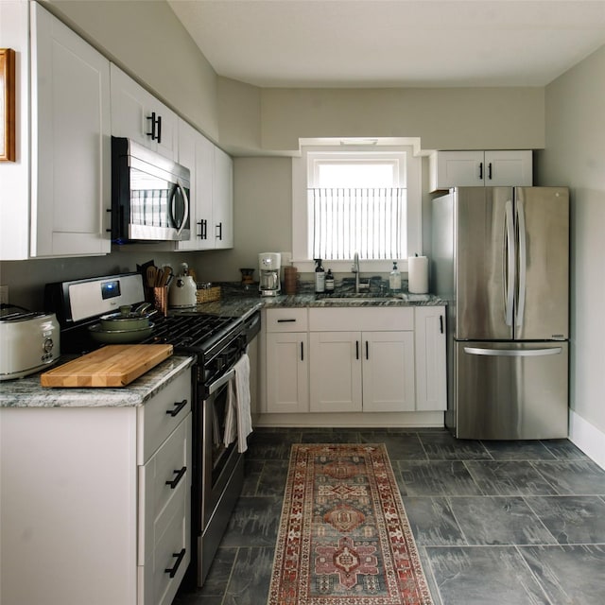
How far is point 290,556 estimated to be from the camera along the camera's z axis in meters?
2.20

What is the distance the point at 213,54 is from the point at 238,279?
175 cm

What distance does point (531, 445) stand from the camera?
346cm

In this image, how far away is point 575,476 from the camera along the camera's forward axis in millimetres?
2953

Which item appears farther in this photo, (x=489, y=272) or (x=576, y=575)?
(x=489, y=272)

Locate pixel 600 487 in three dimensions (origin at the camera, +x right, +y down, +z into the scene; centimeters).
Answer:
(161, 100, 282)

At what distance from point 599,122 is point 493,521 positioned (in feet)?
7.74

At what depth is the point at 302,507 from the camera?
2613mm

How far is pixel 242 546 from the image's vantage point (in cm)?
227

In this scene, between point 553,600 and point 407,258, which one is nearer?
point 553,600

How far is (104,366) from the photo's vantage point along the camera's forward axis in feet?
5.08

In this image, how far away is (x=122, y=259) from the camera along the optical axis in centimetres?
285

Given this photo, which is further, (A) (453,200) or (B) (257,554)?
(A) (453,200)

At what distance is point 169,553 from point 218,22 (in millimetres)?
2578

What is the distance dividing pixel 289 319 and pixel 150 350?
1970mm

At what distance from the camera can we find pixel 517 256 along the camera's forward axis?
339cm

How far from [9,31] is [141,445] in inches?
48.1

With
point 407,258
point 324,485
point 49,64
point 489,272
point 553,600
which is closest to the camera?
point 49,64

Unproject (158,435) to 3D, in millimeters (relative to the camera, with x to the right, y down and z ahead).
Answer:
(-432, 398, 1568)

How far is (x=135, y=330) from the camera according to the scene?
2002 mm

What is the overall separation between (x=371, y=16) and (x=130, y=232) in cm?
175

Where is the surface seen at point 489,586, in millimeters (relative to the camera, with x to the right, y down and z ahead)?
(710, 1081, 1989)

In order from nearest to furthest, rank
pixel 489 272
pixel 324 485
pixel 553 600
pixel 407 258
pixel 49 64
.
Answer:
pixel 49 64
pixel 553 600
pixel 324 485
pixel 489 272
pixel 407 258
